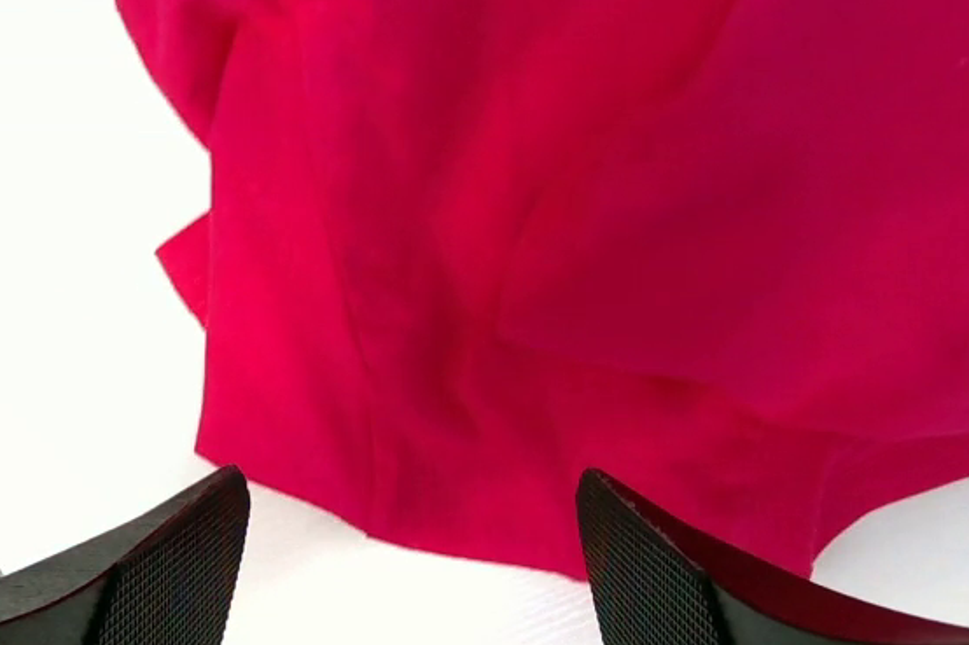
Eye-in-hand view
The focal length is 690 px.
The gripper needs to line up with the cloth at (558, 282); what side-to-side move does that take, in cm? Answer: right by 4.2 cm
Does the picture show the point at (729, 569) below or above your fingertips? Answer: below
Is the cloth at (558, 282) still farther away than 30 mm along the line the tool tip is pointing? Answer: yes
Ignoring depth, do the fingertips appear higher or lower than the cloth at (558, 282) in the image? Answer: lower
